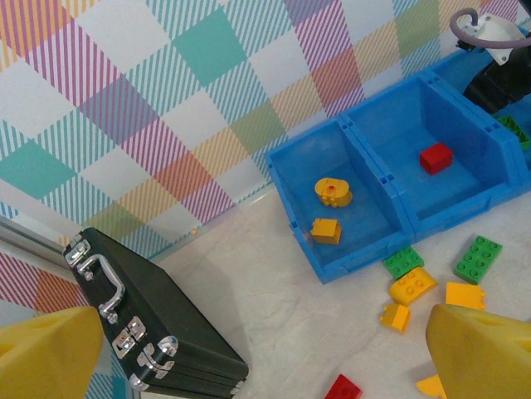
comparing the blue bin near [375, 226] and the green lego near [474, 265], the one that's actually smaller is the green lego.
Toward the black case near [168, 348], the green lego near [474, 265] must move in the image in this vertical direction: down.
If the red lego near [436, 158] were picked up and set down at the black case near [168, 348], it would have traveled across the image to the left.
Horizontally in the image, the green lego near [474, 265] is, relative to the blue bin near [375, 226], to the right.
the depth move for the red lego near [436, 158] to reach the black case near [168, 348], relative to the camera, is closer
